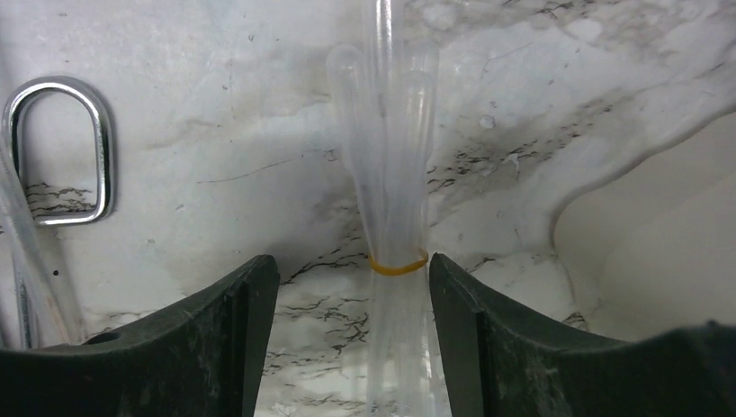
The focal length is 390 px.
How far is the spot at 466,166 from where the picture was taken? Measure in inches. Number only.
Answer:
6.0
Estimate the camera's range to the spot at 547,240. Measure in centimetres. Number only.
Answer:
17.1
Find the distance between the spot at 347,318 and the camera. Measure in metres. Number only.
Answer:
0.168
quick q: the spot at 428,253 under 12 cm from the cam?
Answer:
No.
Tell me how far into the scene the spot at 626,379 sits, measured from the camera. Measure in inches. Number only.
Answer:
1.6
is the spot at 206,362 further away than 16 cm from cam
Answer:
No.
